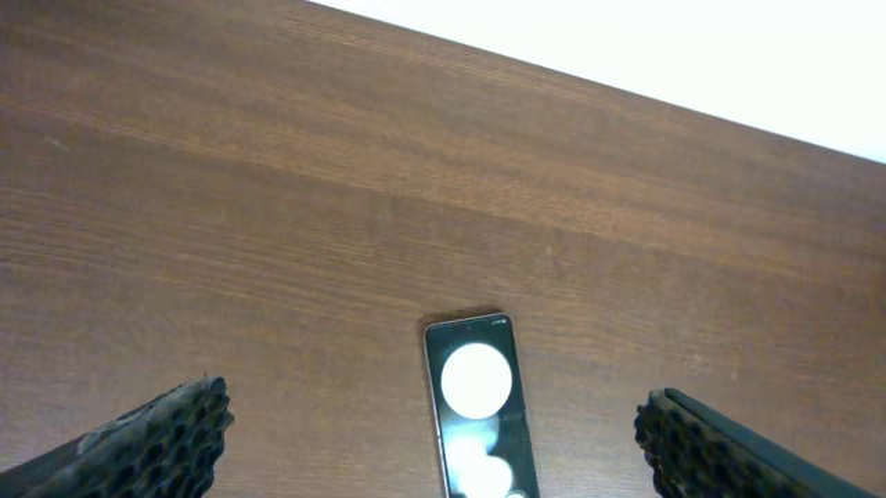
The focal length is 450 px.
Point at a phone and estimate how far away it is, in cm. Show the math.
Location: (478, 401)
Edge pixels: (435, 418), (523, 404)
Size in the image = √((523 − 435)² + (418 − 404)²) = 89 px
Physical size ≈ 7.1 cm
Distance = focal length × physical size / size in the image = 450 × 7.1 / 89 = 35.9 cm
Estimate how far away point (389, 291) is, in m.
0.353
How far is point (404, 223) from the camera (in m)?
0.364
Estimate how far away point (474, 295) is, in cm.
36.7
